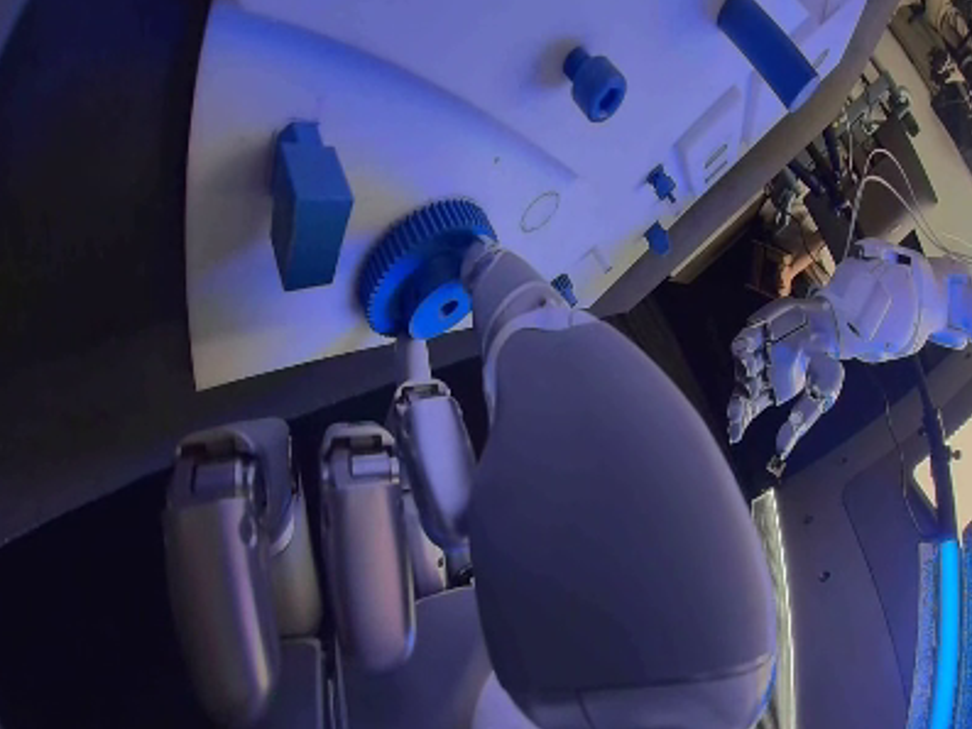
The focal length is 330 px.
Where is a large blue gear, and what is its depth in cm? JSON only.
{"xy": [407, 282], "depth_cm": 12.0}
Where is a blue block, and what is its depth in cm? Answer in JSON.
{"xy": [309, 189], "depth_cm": 5.3}
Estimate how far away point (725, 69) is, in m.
0.123
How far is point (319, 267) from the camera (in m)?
0.065
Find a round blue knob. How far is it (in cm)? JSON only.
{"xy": [598, 86], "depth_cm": 6.8}
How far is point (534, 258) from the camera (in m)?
0.203
